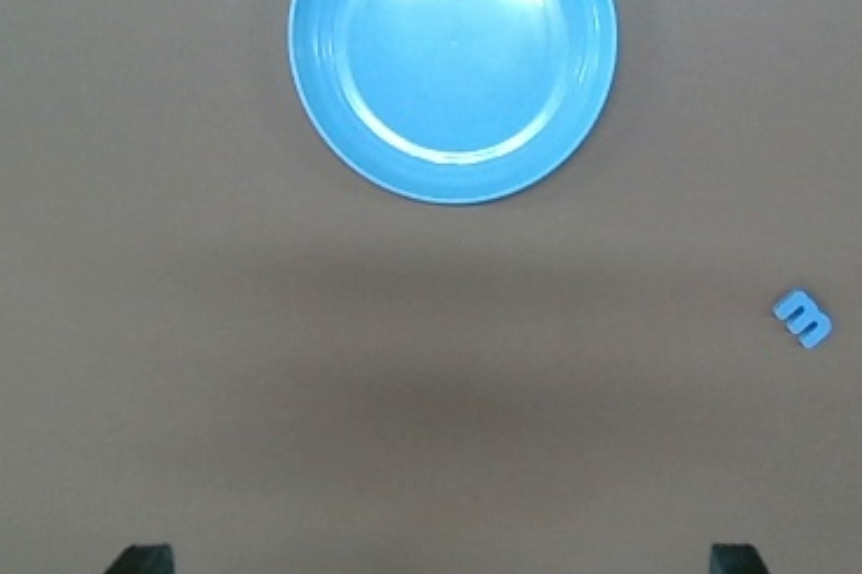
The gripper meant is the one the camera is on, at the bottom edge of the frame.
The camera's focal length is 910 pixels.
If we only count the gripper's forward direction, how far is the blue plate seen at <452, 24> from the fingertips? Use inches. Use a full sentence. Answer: The blue plate seen at <452, 24> lies ahead of the gripper tips, along the gripper axis, by 16.1 inches.
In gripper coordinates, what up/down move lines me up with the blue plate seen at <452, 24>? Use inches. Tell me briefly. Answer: Move 5.9 inches up.
